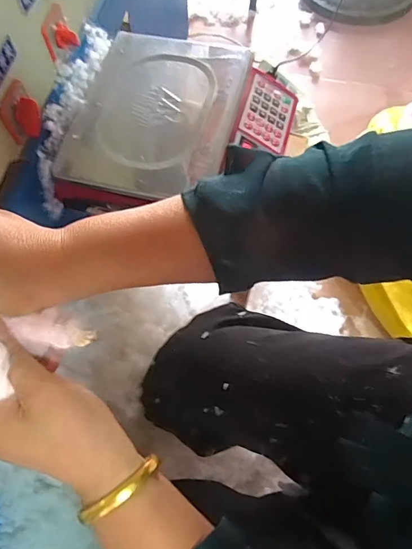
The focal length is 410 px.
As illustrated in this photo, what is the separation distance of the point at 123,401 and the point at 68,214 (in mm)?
313

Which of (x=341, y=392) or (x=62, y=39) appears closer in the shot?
(x=341, y=392)

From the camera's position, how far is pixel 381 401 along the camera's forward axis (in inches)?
16.01

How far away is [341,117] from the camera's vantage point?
1423 millimetres

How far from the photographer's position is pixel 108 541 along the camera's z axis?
237 millimetres

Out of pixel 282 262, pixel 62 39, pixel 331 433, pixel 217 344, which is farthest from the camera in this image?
pixel 62 39

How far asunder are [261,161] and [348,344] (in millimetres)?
259

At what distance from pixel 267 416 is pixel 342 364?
3.82 inches

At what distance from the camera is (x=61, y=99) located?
0.606 metres

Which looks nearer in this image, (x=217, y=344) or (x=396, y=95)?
(x=217, y=344)

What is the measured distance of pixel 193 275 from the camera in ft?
0.938

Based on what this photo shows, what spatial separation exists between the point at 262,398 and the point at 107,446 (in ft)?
0.689

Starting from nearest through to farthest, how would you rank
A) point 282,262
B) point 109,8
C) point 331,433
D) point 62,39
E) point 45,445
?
1. point 45,445
2. point 282,262
3. point 331,433
4. point 62,39
5. point 109,8

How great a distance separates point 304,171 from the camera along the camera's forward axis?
282mm

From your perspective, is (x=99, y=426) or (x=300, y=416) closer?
(x=99, y=426)

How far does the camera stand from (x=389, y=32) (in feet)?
4.891

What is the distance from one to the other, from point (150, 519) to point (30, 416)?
0.320 feet

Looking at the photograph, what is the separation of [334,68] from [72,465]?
1.506m

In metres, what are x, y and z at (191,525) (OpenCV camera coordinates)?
(-0.010, 0.166, 0.257)

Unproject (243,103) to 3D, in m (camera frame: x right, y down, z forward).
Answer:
(0.057, -0.260, 0.653)

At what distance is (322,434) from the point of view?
1.322 feet

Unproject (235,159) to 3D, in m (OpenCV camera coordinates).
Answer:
(0.020, -0.079, 0.293)

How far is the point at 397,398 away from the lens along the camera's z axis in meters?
0.406
